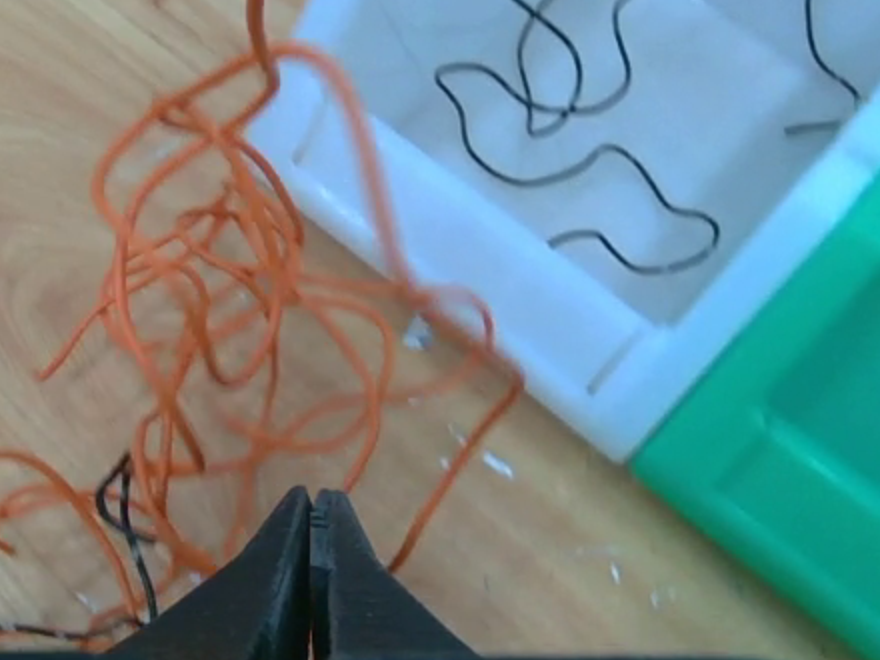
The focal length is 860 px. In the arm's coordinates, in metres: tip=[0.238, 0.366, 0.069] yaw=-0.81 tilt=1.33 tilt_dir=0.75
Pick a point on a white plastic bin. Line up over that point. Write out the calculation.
White plastic bin: at (757, 145)
Spot straight below the gripper: (311, 594)
Offset right in the image ≈ 0.134 m
Offset up in the image ≈ 0.139 m
Image right, in the arm's axes = (cos(yaw), sin(yaw)) = (cos(-0.81), sin(-0.81)) = (0.689, -0.724)
Image up, in the arm's axes = (-sin(yaw), cos(yaw)) = (0.724, 0.689)
Move = offset right × image right + offset up × image up = 0.134 × (0.689, -0.724) + 0.139 × (0.724, 0.689) = (0.193, -0.001) m
Target = tip + move = (0.238, 0.366) + (0.193, -0.001) = (0.431, 0.365) m
Length of the move = √(0.193² + (-0.001)²) = 0.193 m
Lined up to begin with (within 0.02 m)? 0.193 ≥ 0.02, so no
